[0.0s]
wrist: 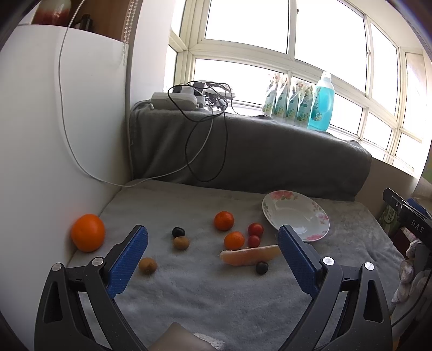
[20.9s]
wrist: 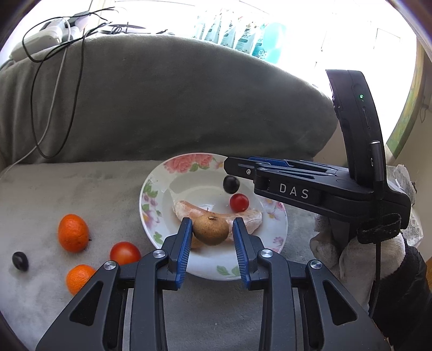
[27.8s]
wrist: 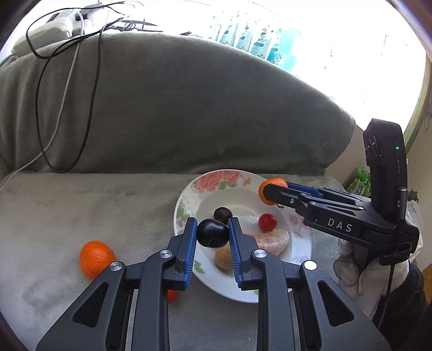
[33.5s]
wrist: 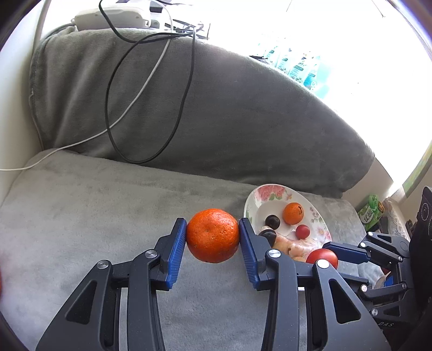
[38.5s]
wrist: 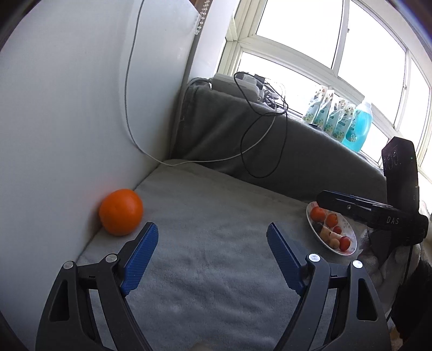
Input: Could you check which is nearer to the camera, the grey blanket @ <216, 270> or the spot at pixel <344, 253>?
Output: Looks like the grey blanket @ <216, 270>.
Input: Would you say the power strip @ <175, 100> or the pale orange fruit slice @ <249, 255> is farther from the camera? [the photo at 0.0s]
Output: The power strip lies farther out.
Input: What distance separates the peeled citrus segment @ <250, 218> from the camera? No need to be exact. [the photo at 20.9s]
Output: Around 18 centimeters.
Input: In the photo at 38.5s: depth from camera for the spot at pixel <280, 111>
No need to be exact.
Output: 36 centimeters, roughly.
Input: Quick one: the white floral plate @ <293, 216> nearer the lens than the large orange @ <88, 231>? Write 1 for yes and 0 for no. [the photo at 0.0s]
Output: 0
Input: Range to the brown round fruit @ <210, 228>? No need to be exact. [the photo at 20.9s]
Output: The camera is 11 centimeters from the brown round fruit @ <210, 228>.
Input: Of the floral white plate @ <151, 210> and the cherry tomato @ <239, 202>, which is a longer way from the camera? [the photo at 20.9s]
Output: The cherry tomato is more distant.
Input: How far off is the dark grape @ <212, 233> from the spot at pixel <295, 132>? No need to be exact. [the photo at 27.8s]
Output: About 27 centimeters apart.
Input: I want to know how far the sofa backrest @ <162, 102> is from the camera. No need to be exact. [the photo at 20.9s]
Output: It's roughly 22 centimeters from the lens.
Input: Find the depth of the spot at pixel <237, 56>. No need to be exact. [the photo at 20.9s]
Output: I'd say 20 centimeters.
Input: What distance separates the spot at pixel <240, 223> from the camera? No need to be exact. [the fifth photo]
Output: 30 centimeters from the camera.
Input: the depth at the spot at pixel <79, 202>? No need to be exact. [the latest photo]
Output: About 16 centimeters.
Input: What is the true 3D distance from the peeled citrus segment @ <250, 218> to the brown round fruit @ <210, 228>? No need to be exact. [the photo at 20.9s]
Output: Roughly 8 centimeters.
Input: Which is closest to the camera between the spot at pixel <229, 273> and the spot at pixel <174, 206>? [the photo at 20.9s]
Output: the spot at pixel <229, 273>
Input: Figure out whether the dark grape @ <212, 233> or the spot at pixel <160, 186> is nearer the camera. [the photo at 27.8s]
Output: The dark grape @ <212, 233> is closer to the camera.
